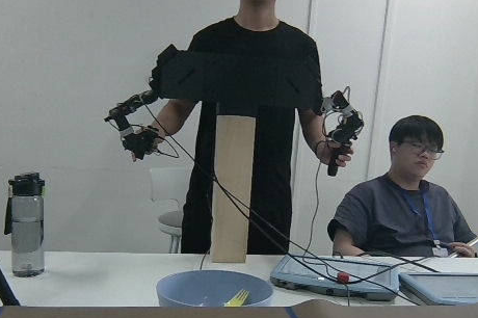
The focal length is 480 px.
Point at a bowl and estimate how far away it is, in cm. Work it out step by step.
Position in the image: (194, 288)
Edges: (156, 288), (272, 288)
Size in the image = 272 - 156 = 116 px
Physical size ≈ 19.6 cm
Distance = focal length × physical size / size in the image = 480 × 19.6 / 116 = 81.1 cm
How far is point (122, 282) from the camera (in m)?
1.09
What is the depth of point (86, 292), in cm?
101.4
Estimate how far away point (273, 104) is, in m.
1.23
